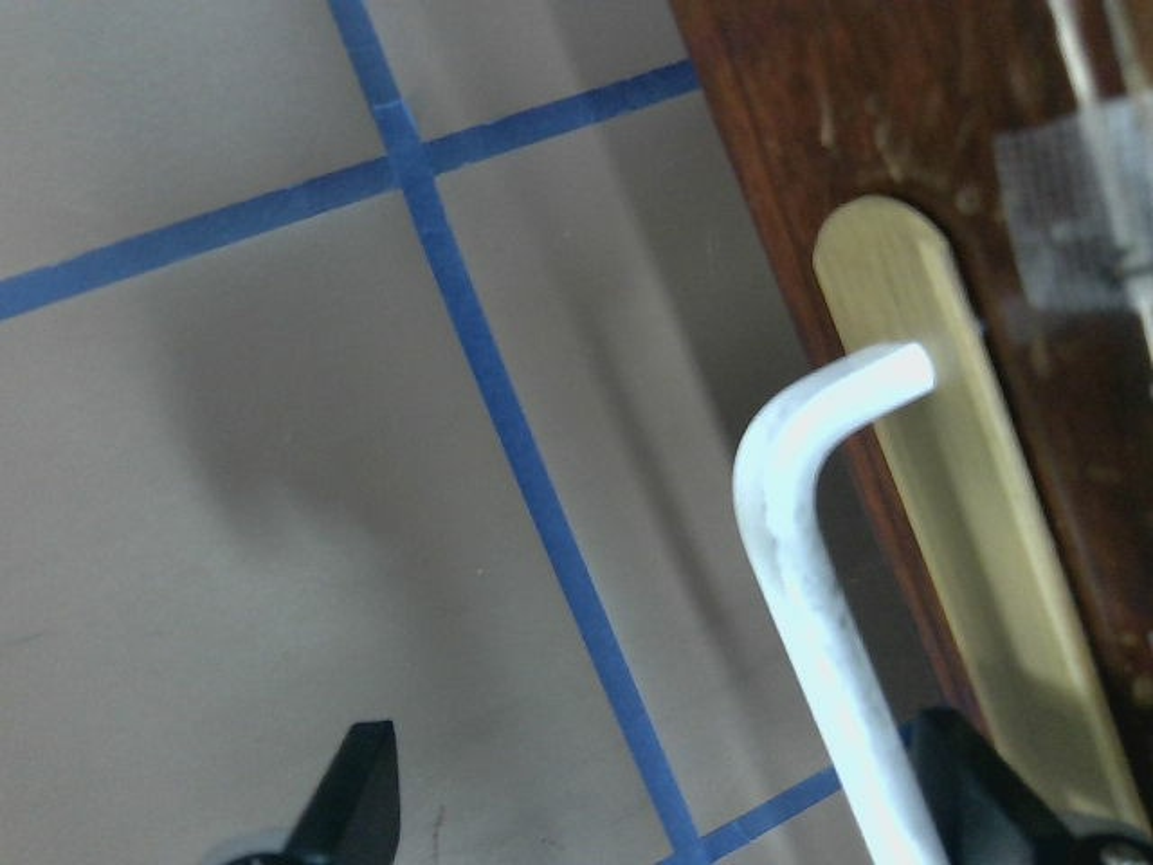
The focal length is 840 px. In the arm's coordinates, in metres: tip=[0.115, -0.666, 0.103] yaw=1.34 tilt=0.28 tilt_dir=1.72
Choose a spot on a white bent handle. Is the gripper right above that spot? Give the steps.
White bent handle: pixel (795, 433)
Spot straight below the gripper: (534, 616)
Error right in the picture ~ 0.016 m
Error up in the picture ~ 0.058 m
Picture right, in the arm's axes = (cos(yaw), sin(yaw)) = (cos(1.34), sin(1.34)) = (0.229, 0.973)
Picture up, in the arm's axes = (-sin(yaw), cos(yaw)) = (-0.973, 0.229)
Move = error right * picture right + error up * picture up = 0.016 * (0.229, 0.973) + 0.058 * (-0.973, 0.229) = (-0.053, 0.029) m
New position = tip + move = (0.115, -0.666) + (-0.053, 0.029) = (0.062, -0.637) m
Distance to move = sqrt((-0.053)**2 + 0.029**2) = 0.060 m
Lined up (within 0.02 m)? 0.060 >= 0.02, so no
